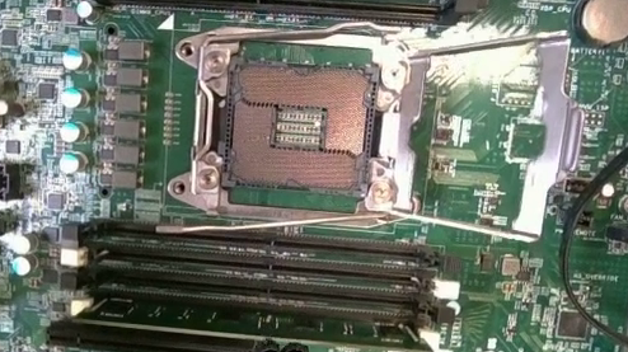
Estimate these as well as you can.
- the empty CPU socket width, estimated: 5.7 cm
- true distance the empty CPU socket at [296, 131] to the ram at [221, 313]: 8.0 cm
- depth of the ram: 20.4 cm
